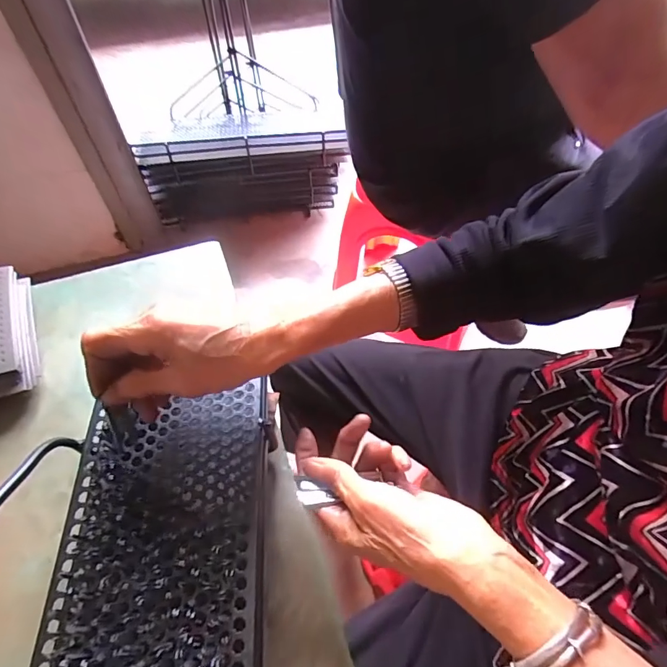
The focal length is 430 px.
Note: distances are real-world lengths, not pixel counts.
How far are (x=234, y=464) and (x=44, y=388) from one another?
265mm

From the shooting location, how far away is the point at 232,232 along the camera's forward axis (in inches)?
63.13

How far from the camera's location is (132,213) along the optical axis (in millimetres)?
1373

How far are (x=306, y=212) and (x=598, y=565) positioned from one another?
1488 millimetres

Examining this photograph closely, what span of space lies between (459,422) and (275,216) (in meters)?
1.271

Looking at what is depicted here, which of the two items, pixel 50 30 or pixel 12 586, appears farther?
pixel 50 30

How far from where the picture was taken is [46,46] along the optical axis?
38.23 inches

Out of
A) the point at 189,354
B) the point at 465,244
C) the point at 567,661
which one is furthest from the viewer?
the point at 465,244

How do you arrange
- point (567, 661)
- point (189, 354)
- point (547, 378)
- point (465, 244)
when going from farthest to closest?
1. point (547, 378)
2. point (465, 244)
3. point (189, 354)
4. point (567, 661)

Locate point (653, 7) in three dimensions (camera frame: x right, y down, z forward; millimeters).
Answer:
(297, -302, 397)

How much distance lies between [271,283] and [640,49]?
107.9 cm

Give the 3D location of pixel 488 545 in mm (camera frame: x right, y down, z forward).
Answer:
(91, 125, 247)

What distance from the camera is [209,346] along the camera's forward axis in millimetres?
289

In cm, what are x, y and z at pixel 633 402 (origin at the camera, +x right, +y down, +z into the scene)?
(18.9, 4.3, 26.3)

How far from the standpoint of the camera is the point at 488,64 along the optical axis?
588mm

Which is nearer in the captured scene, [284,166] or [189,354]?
[189,354]

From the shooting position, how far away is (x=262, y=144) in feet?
4.166

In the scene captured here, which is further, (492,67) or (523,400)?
(492,67)

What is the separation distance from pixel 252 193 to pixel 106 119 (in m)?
0.457

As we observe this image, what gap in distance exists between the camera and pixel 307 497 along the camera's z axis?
0.993 ft

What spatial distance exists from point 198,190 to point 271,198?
0.794 ft

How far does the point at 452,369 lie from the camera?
53.8 cm

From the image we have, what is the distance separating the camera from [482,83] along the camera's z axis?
631mm
